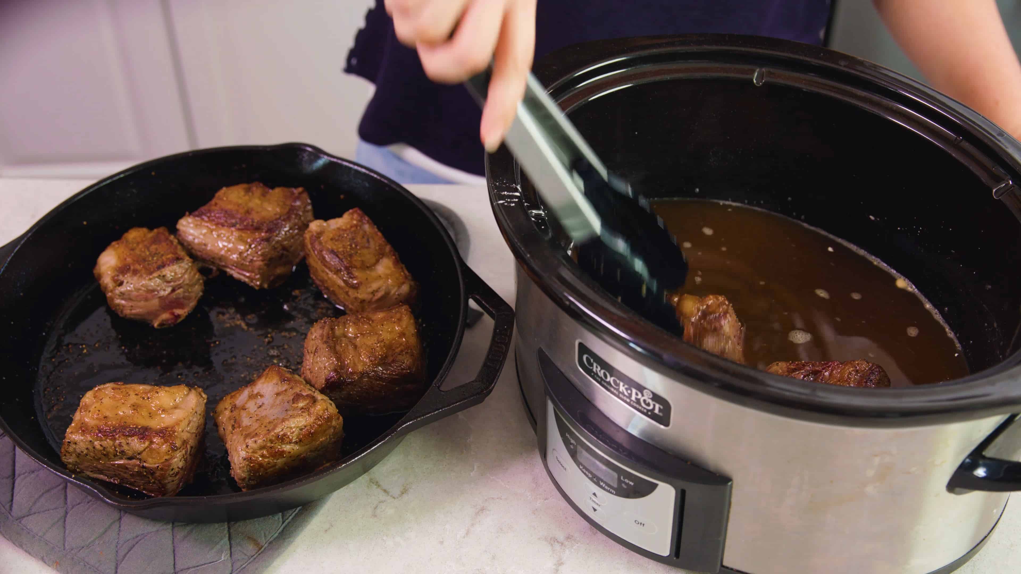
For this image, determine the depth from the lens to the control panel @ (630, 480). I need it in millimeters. about 545 mm
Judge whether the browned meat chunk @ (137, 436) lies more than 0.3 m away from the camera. yes
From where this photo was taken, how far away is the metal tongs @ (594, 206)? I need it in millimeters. about 614 mm
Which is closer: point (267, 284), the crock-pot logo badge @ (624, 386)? the crock-pot logo badge @ (624, 386)
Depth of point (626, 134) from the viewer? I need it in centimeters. about 71.2 cm
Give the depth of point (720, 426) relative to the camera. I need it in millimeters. about 504 mm
